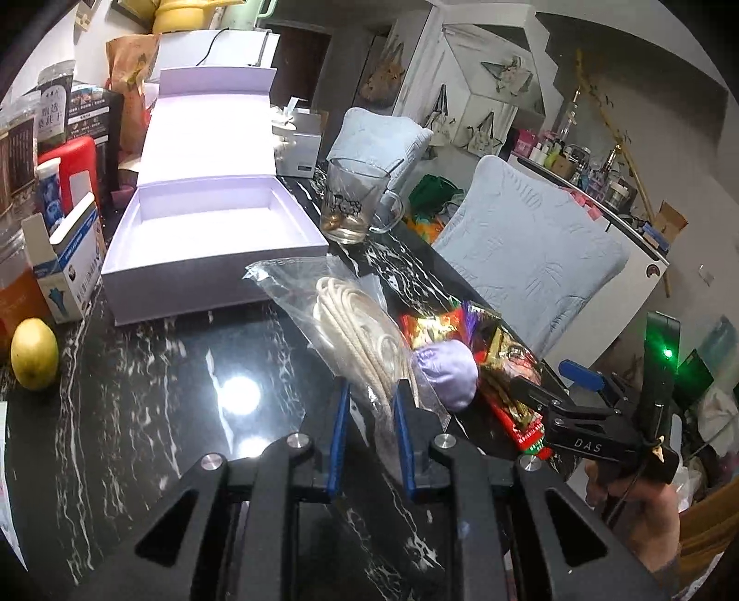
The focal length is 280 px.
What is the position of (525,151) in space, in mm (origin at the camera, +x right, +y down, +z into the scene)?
(996, -1016, 1380)

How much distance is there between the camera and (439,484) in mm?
64

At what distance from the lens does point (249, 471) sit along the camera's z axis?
68 mm

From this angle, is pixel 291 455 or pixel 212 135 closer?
pixel 291 455

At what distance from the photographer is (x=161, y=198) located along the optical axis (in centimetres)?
30.5

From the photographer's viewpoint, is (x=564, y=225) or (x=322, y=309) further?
(x=564, y=225)

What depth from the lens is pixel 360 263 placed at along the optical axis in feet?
1.227

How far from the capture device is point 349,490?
16.1cm

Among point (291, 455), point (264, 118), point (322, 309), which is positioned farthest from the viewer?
point (264, 118)

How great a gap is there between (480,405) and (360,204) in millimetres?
281

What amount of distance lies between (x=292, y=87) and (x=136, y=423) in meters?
4.158

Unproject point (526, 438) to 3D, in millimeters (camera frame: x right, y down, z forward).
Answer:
(147, 117, 215)

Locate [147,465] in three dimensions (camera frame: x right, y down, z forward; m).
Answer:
(-0.145, 0.101, 0.123)

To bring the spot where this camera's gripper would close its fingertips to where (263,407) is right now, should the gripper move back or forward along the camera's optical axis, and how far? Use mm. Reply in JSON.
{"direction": "forward", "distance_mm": 59}

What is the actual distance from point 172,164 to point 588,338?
1831mm

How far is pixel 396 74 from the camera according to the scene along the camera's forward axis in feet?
5.392

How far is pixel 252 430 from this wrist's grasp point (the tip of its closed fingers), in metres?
0.102

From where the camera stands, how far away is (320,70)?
2.750 metres

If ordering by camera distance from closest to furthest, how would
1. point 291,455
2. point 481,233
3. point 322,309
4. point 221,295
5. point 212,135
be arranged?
1. point 291,455
2. point 322,309
3. point 221,295
4. point 212,135
5. point 481,233

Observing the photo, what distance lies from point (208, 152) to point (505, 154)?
2801 mm

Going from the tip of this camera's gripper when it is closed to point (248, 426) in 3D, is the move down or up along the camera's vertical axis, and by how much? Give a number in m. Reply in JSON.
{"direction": "down", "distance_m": 0.045}

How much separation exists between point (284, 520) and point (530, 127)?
2952mm

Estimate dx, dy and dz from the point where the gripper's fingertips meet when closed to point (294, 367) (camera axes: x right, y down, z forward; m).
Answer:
(-0.060, 0.010, 0.094)

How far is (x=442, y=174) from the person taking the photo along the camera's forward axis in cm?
223.9

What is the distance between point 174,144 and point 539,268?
0.736 meters

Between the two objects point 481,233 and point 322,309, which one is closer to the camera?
point 322,309

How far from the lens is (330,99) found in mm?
2803
